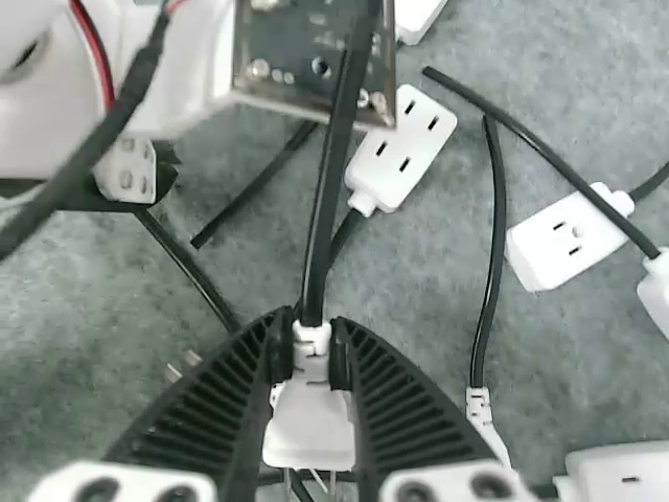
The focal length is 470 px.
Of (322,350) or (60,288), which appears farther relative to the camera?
(60,288)

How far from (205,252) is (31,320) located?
83mm

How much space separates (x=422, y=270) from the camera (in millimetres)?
219

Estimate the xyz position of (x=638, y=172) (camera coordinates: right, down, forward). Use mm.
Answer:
(145, -35, 224)

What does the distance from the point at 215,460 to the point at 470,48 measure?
21.9 cm

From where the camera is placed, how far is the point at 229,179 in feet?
0.733

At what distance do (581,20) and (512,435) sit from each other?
200mm

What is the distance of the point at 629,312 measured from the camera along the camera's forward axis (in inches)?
8.52

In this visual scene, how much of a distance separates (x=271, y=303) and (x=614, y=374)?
0.514 ft

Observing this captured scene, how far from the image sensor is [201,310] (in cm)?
21.5

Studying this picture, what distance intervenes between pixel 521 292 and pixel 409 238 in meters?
0.056

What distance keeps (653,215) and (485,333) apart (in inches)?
3.80

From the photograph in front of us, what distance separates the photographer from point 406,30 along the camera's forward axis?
0.732 ft

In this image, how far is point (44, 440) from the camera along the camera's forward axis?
210 mm

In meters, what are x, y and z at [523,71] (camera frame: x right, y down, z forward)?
(0.094, -0.084, 0.231)

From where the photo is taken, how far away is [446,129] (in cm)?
20.9

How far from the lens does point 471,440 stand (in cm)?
8.5

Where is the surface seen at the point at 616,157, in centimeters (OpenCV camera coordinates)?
(13.5, -4.2, 22.5)

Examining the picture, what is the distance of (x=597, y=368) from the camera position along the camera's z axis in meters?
0.213

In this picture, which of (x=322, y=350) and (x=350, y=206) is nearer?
(x=322, y=350)

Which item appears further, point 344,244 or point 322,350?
point 344,244
